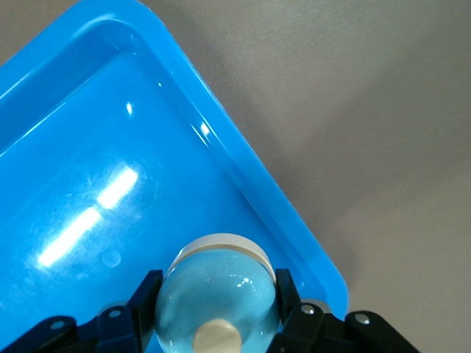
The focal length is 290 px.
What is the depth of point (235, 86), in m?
0.20
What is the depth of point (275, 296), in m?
0.12
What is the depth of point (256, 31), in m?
0.19
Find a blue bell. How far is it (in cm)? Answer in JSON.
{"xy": [218, 298], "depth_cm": 11.0}
